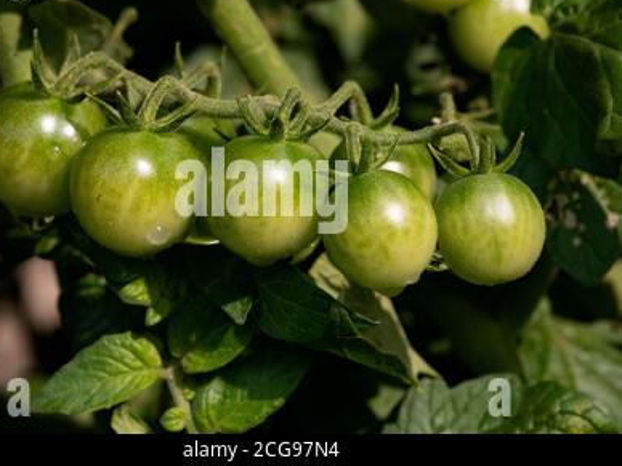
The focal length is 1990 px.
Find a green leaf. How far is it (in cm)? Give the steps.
Position in the image: (483, 397)
Endpoints: (399, 409), (608, 413)
Span in pixels = √((608 - 399)² + (413 - 409)²) = 209 px
Physical span ≈ 5.7 cm
Depth = focal length × physical span / span in pixels = 1990 × 5.7 / 209 = 54.3 cm
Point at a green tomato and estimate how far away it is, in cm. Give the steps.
Position in the image: (32, 148)
Endpoints: (10, 208), (53, 96)
Span in pixels = √((53 - 10)² + (208 - 96)²) = 120 px
Physical span ≈ 2.9 cm
Depth = focal length × physical span / span in pixels = 1990 × 2.9 / 120 = 48.1 cm
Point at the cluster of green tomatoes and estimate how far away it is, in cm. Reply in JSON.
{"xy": [146, 189], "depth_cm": 46.7}
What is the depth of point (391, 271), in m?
0.463
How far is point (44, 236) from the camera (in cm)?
54.4
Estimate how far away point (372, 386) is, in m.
0.588
